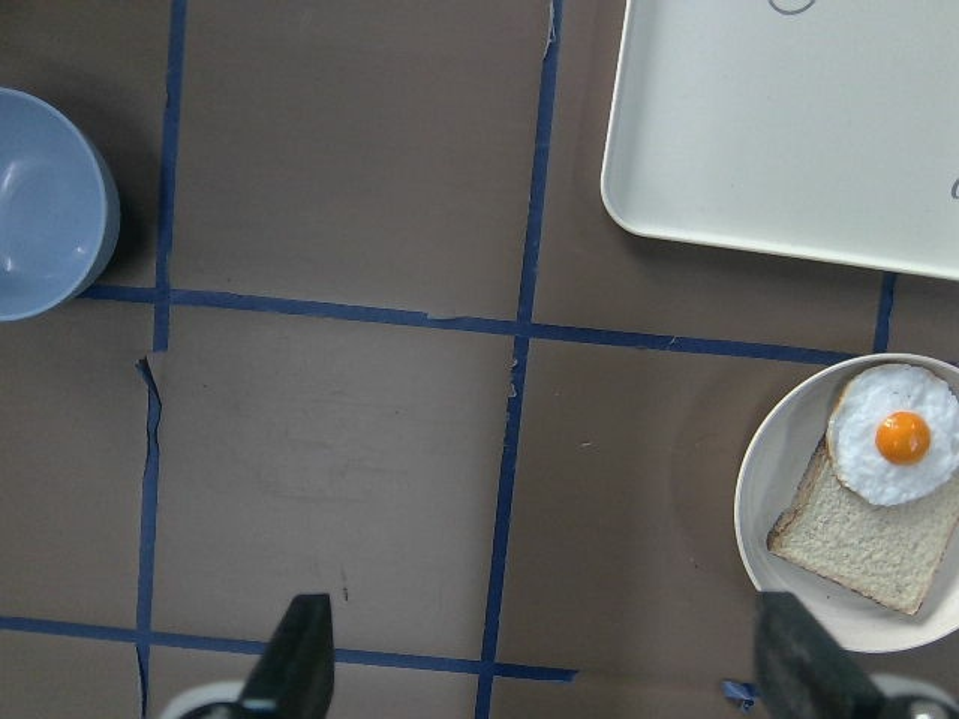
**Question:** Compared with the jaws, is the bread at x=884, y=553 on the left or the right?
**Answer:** Right

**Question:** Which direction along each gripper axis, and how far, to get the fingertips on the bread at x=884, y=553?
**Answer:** Right: 0.251 m, down: 0.103 m and forward: 0.292 m

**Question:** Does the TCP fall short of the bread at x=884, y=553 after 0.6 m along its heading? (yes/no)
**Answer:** No

